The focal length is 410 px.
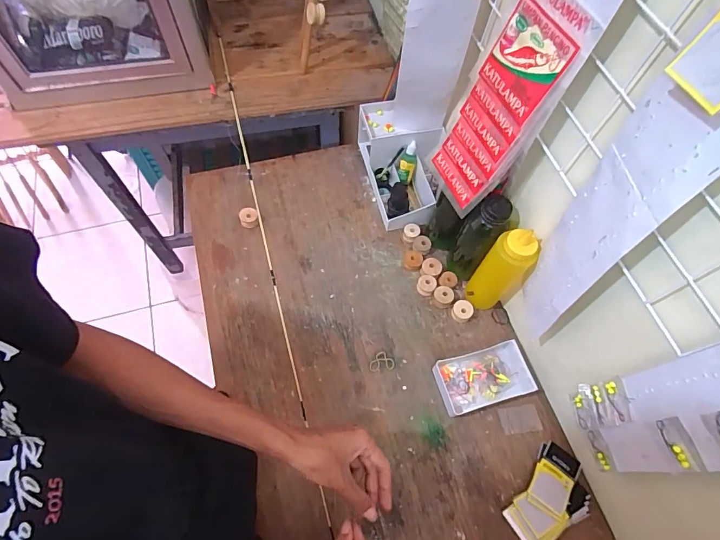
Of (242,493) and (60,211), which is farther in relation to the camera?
(60,211)

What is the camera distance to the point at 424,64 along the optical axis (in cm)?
63.8

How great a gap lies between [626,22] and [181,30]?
2.248 feet

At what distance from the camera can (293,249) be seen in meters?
0.747

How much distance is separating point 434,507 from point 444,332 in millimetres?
260

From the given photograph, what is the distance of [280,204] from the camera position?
80.2 centimetres

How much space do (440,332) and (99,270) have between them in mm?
1358

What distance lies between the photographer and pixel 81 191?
1.657 metres

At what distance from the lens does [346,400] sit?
2.086ft

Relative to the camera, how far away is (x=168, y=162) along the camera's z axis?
131.7 cm

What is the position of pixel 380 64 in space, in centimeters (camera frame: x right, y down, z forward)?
(4.4, -43.5, 86.8)

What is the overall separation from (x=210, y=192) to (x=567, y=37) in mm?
633

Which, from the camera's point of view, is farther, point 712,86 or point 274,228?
point 274,228

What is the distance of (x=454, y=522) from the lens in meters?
0.569

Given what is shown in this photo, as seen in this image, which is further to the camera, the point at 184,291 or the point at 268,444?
the point at 184,291

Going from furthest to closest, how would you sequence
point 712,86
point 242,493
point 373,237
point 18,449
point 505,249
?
point 373,237, point 505,249, point 242,493, point 712,86, point 18,449

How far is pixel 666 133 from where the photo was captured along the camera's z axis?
13.54 inches

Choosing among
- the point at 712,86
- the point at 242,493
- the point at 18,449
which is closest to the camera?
the point at 18,449

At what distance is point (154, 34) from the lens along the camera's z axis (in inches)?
29.26

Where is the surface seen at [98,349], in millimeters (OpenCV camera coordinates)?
(-246, 75, 386)

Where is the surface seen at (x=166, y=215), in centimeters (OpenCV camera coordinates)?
(-73.3, -20.8, 155.2)

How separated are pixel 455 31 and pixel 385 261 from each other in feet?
1.229

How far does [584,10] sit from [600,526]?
653mm
